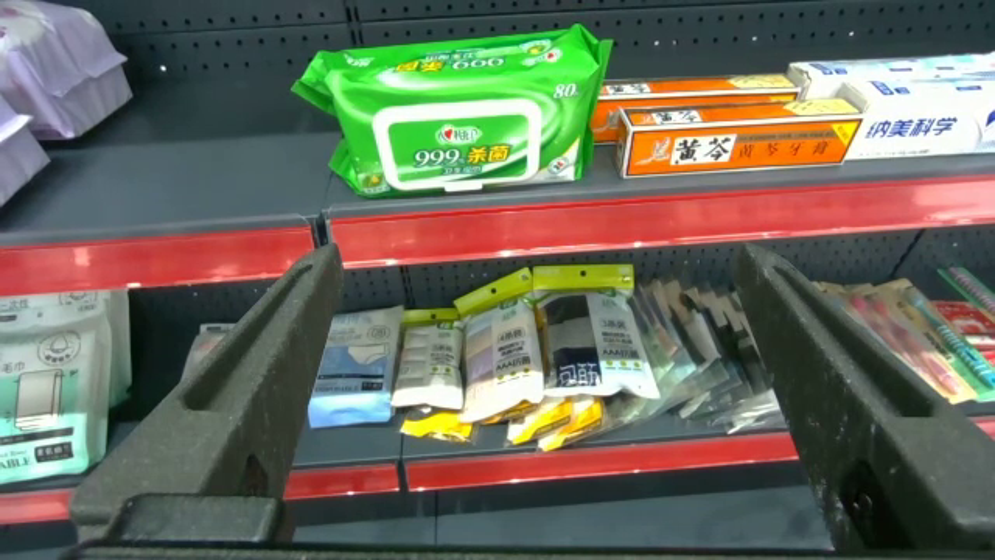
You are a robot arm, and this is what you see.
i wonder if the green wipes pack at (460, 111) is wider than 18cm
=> no
